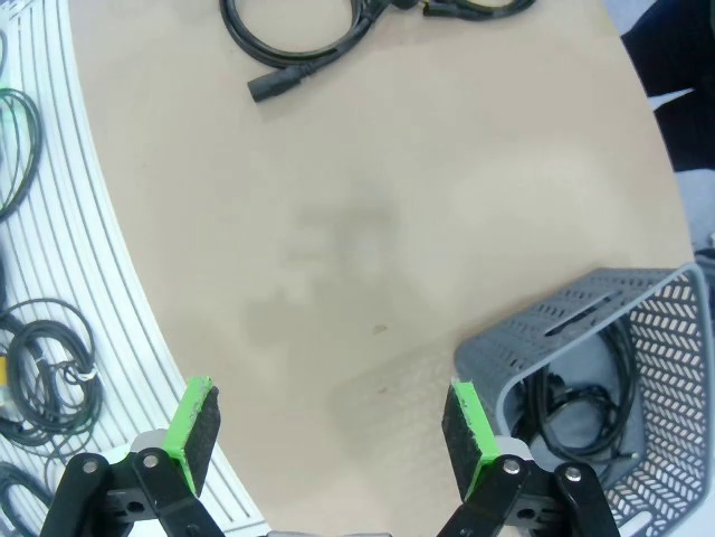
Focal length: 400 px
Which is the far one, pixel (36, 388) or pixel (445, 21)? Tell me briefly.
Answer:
pixel (36, 388)
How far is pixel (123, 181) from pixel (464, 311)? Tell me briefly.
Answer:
I get 345mm.
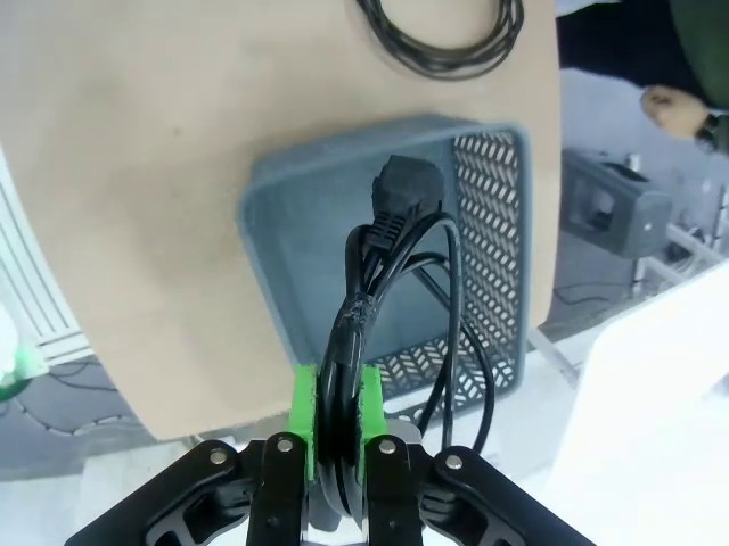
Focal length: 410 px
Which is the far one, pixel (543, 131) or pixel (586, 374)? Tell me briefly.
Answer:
pixel (586, 374)
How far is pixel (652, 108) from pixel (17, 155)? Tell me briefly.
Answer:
I get 850mm.
